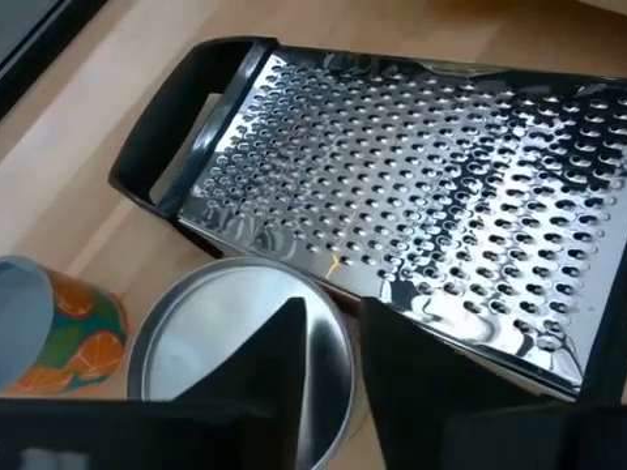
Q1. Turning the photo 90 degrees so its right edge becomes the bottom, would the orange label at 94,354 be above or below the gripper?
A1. Above

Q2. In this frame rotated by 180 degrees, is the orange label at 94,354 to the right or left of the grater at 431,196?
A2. Right

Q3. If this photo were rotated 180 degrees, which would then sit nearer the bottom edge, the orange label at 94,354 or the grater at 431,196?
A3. The grater

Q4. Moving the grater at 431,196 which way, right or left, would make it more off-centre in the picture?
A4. Right

